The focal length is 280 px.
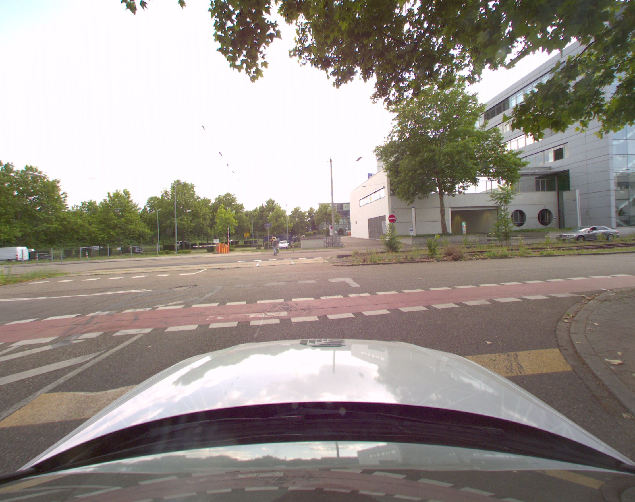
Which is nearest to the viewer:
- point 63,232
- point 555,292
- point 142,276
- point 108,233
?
point 555,292

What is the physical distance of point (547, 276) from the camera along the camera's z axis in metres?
8.28

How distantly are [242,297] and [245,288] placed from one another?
1.14m

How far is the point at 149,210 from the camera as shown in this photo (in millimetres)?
74429

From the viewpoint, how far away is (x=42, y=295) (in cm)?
910

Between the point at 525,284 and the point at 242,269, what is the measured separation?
1127cm

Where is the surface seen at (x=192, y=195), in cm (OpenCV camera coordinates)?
(-3148, -1386, 6888)

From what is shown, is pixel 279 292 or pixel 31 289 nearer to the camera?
pixel 279 292

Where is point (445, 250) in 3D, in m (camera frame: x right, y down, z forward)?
(6.69, -0.05, 14.35)

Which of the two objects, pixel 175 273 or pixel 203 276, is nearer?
pixel 203 276

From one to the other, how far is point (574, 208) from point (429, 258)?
106 feet

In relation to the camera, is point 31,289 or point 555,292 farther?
point 31,289

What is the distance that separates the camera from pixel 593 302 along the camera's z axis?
5.34 m

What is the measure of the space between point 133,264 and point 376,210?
32408 mm

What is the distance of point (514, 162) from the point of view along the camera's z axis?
2546 centimetres

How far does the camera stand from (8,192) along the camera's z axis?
44.1 meters

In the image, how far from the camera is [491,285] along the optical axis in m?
7.38

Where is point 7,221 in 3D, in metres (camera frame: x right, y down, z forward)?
(-48.47, -4.60, 43.16)

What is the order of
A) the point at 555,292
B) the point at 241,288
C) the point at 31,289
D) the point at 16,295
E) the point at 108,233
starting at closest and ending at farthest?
the point at 555,292 < the point at 241,288 < the point at 16,295 < the point at 31,289 < the point at 108,233

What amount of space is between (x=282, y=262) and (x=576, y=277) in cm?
1291

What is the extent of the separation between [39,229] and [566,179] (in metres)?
81.4

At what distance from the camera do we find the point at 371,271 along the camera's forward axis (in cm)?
1072

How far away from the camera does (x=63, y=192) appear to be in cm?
4981
